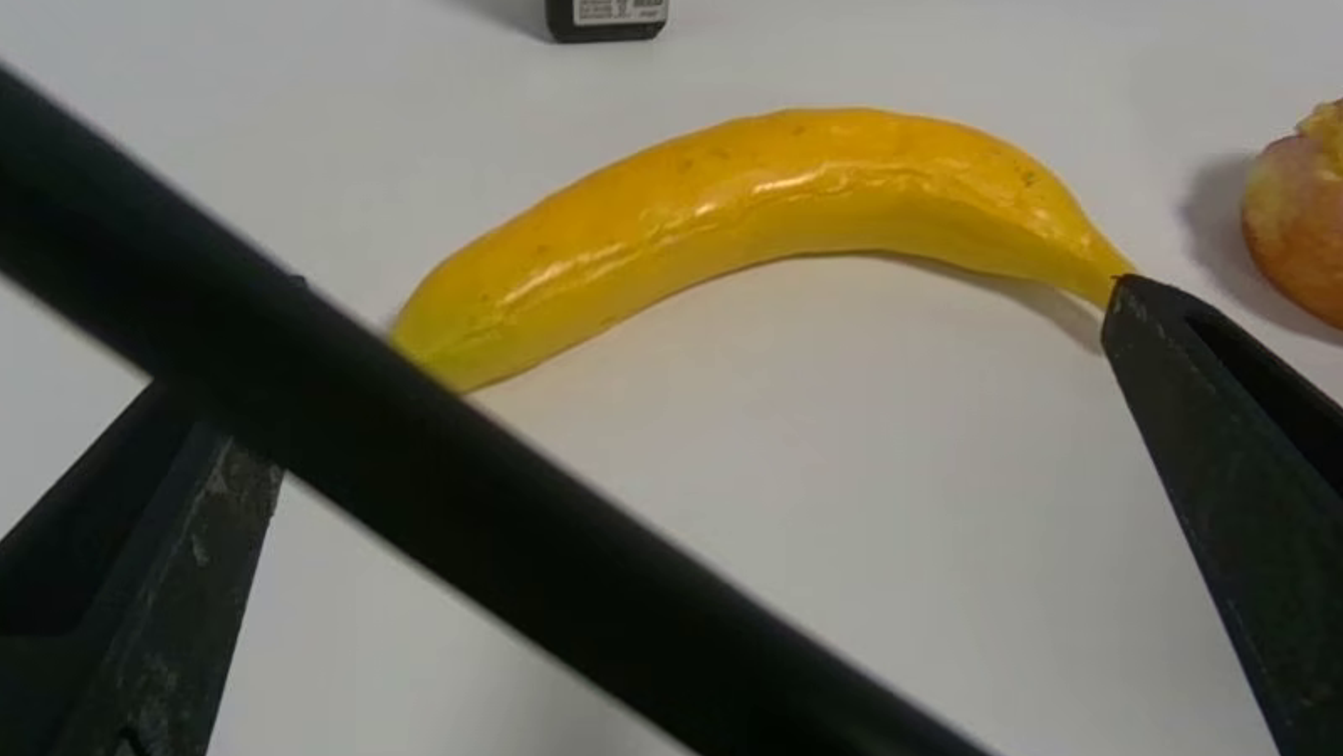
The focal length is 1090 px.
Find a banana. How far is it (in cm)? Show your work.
Pixel: (761, 212)
Edges: (423, 279), (1068, 192)
Size in the image = √((1068 - 423)² + (279 - 192)²) = 651 px
Actual size ≈ 16.9 cm
Depth = focal length × actual size / size in the image = 1090 × 16.9 / 651 = 28.3 cm
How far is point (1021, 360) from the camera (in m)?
0.281
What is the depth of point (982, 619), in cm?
23.3
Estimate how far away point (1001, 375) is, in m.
0.278
